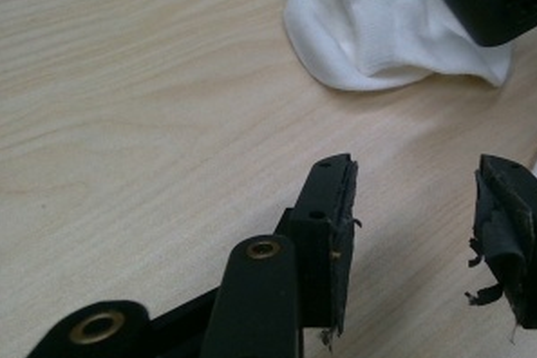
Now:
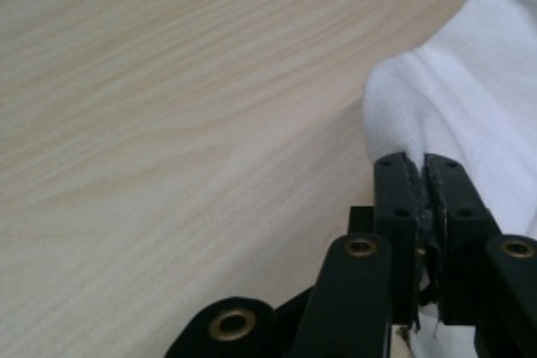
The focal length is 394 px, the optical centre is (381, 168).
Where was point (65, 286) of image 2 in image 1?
[167, 174]
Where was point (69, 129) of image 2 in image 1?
[173, 32]
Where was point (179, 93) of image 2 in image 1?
[279, 8]
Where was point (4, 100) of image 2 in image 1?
[115, 3]
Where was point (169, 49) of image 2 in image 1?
out of view
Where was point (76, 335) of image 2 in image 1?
[177, 221]
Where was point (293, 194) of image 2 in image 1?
[396, 110]
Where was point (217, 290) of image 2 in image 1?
hidden
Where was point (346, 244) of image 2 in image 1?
on the gripper
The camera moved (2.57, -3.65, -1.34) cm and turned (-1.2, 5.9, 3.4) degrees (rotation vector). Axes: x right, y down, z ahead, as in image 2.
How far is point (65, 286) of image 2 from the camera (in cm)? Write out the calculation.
Match in image 1: (167, 174)
Lens distortion: small
Without the rotation = (167, 174) rotated by (1.2, -5.9, -3.4) degrees = (112, 181)
Shift in y = 181 - 286 = -105 px
Pixels from centre = 181 - 168 = 13 px
Depth = (focal length * move down - pixels from centre * move ahead) / shift = (394 * (-3.65) - 13 * (-1.34)) / (-105) = (-1438.1 - (-17.42)) / (-105) = -1420.68 / (-105) = 13.5 cm
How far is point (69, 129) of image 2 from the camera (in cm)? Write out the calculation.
Match in image 1: (173, 32)
Lens distortion: small
Without the rotation = (173, 32) rotated by (1.2, -5.9, -3.4) degrees = (107, 28)
Shift in y = 28 - 129 = -101 px
Pixels from centre = 28 - 168 = -140 px
Depth = (focal length * move down - pixels from centre * move ahead) / shift = (394 * (-3.65) - (-140) * (-1.34)) / (-101) = (-1438.1 - 187.6) / (-101) = -1625.7 / (-101) = 16.1 cm
